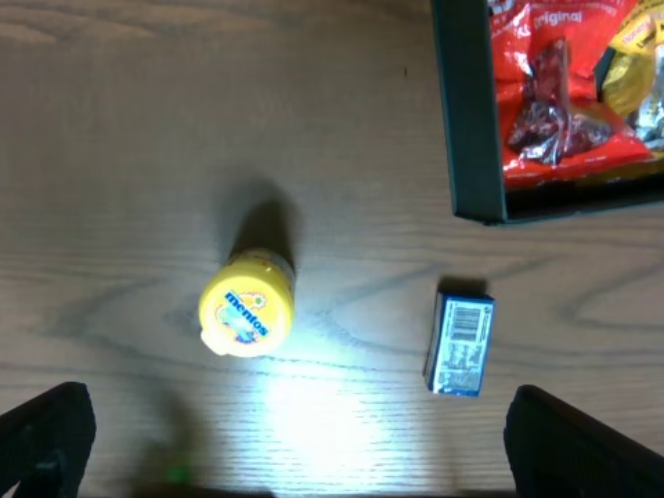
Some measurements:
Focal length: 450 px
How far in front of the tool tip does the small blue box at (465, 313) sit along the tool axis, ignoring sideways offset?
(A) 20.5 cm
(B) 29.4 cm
(A)
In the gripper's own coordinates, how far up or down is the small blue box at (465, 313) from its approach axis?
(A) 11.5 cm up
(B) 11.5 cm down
(B)
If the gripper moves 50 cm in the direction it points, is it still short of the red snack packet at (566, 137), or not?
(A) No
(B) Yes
(A)
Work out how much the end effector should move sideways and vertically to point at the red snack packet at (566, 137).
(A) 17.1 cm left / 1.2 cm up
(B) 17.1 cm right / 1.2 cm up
(B)
